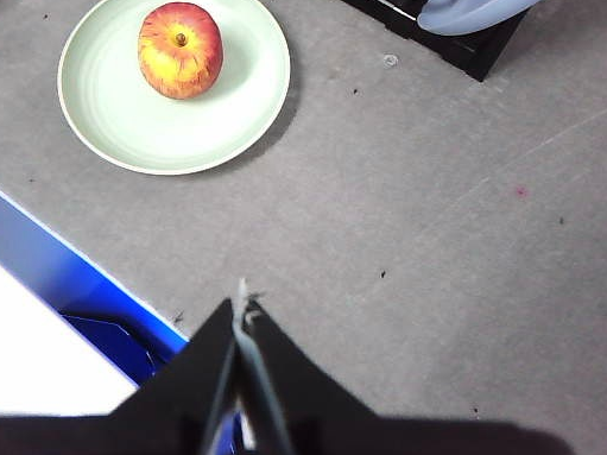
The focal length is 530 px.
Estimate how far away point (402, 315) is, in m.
0.405
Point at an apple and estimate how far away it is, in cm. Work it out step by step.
Position in the image: (179, 50)
Edges: (180, 2), (180, 99)
Apparent size = 99 - 2 = 97 px
True size ≈ 7.4 cm
Depth = focal length × true size / apparent size = 530 × 7.4 / 97 = 40.4 cm
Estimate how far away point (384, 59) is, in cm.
48.1
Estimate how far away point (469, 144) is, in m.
0.449
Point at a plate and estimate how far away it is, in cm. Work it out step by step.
Position in the image: (244, 105)
Edges: (57, 74), (290, 74)
Apparent size = 290 - 57 = 233 px
True size ≈ 19.8 cm
Depth = focal length × true size / apparent size = 530 × 19.8 / 233 = 45.0 cm
